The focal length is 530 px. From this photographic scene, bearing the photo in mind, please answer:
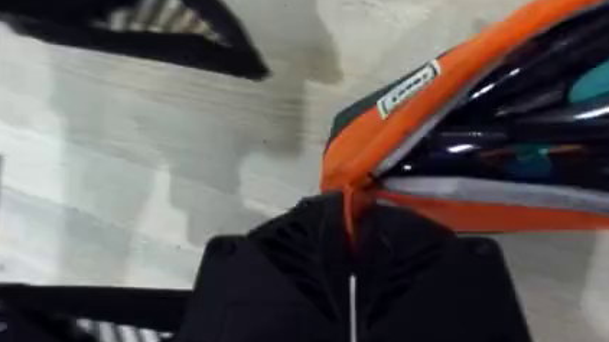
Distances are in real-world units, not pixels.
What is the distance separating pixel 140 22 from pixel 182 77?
0.149 meters

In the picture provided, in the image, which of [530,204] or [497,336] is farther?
[530,204]

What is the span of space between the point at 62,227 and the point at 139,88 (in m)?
0.118

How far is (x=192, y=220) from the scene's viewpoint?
0.359 metres

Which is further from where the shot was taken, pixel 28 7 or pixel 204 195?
pixel 204 195

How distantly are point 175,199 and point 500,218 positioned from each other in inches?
8.77

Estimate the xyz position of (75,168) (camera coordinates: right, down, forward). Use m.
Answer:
(-0.160, -0.002, 0.386)

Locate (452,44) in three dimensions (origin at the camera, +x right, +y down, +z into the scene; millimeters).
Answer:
(84, -72, 293)

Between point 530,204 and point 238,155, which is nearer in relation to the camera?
point 530,204

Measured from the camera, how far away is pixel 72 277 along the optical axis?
15.55 inches

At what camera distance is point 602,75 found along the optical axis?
9.50 inches

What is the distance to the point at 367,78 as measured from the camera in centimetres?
31.1

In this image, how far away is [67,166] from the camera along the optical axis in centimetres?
38.8

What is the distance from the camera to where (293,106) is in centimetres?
32.8

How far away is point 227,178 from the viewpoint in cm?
34.7

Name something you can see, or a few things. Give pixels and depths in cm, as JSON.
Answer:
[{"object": "bag", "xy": [559, 106], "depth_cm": 24.8}]

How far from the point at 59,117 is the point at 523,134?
31.1 centimetres

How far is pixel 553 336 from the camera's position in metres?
0.288
